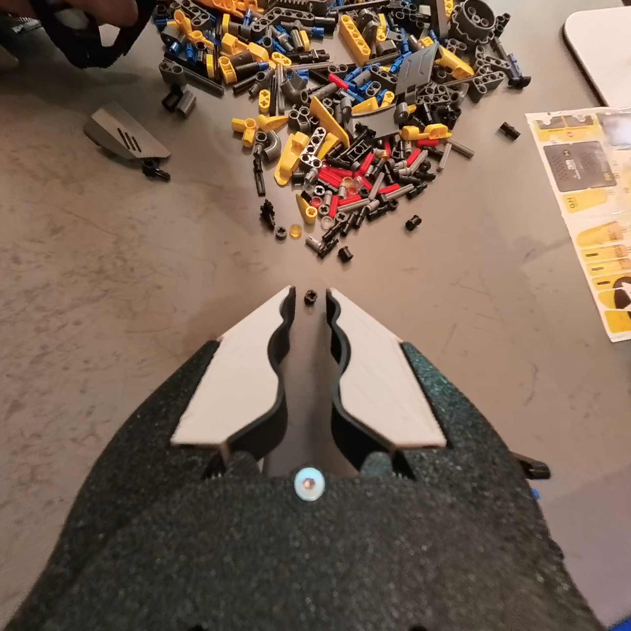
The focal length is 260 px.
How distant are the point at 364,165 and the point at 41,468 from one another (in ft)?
0.813

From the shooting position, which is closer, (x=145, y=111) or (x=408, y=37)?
(x=145, y=111)

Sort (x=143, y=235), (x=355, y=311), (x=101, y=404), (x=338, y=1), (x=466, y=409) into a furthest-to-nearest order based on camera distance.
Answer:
1. (x=338, y=1)
2. (x=143, y=235)
3. (x=101, y=404)
4. (x=355, y=311)
5. (x=466, y=409)

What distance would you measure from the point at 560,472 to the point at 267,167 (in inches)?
10.55

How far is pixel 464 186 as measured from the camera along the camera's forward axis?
0.645ft

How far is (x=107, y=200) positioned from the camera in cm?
16.0

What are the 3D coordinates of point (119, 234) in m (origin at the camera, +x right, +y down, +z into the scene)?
(-0.116, -0.048, 0.157)

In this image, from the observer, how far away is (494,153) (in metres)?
0.206

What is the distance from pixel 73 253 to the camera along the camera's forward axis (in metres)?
0.151

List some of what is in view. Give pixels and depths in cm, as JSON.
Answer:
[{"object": "small black connector", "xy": [310, 296], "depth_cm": 16.4}]

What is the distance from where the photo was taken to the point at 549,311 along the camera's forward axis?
0.603ft

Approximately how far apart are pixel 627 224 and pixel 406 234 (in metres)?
0.182

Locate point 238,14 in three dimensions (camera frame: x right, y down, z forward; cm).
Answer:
(-5.6, -21.8, 19.2)

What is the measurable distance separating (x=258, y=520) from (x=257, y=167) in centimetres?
18.5

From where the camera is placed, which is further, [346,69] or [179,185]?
[346,69]

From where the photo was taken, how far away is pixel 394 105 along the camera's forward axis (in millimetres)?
187

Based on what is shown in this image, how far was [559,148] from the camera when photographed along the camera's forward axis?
0.705 feet

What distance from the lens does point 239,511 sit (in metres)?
0.048
